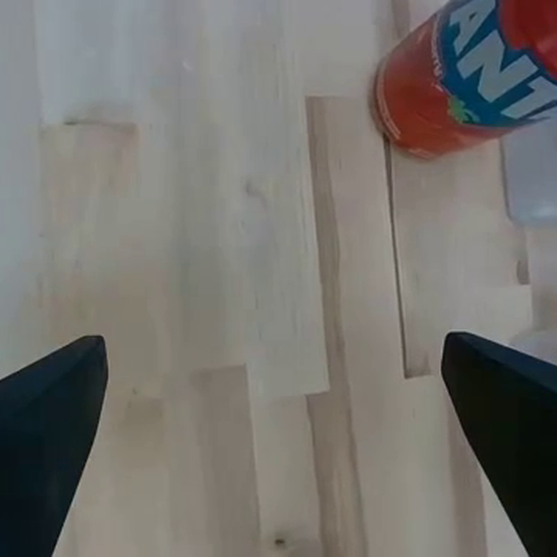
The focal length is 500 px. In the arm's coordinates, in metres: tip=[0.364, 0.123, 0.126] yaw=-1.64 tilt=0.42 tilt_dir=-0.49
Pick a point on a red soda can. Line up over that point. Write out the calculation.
Red soda can: pixel (506, 61)
Spot straight below the gripper: (209, 319)
Offset right in the image: about 0.096 m
Offset up in the image: about 0.098 m
Image right, in the arm's axes = (cos(yaw), sin(yaw)) = (cos(-1.64), sin(-1.64)) = (-0.069, -0.998)
Image up, in the arm's axes = (-sin(yaw), cos(yaw)) = (0.998, -0.069)
Move = offset right * image right + offset up * image up = 0.096 * (-0.069, -0.998) + 0.098 * (0.998, -0.069) = (0.091, -0.103) m
Goal = tip + move = (0.364, 0.123) + (0.091, -0.103) = (0.455, 0.020) m
Length of the move = sqrt(0.091^2 + (-0.103)^2) = 0.137 m
Lined up before moving (within 0.02 m)? 0.137 >= 0.02, so no
